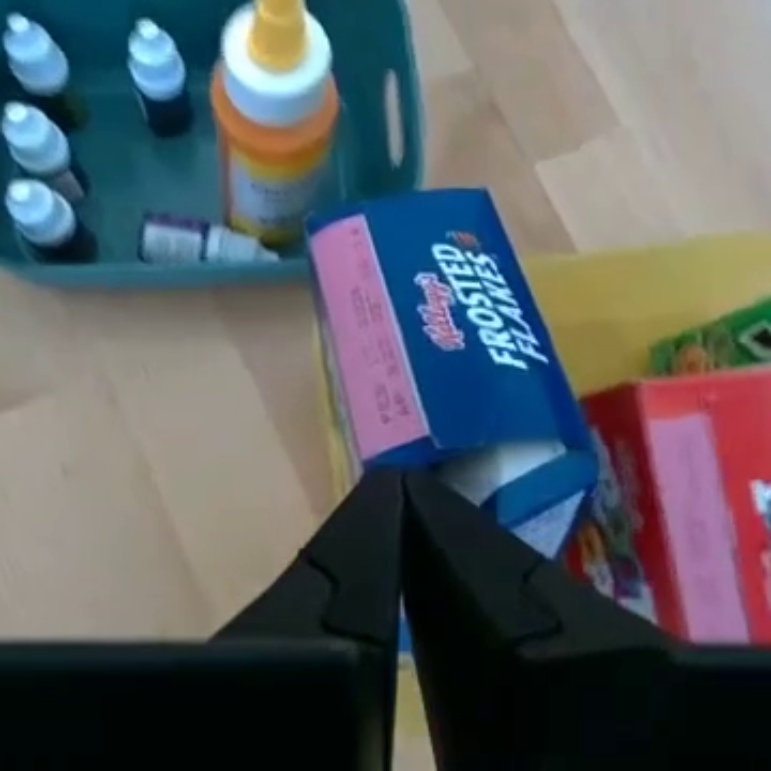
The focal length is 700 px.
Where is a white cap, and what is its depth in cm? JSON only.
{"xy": [39, 67], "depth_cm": 22.8}
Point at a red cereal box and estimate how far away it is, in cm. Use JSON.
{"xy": [720, 512], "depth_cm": 13.4}
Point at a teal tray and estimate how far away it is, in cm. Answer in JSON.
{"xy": [155, 174], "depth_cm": 26.2}
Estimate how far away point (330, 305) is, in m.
0.133
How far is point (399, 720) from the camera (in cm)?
23.7
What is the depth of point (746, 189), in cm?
29.4
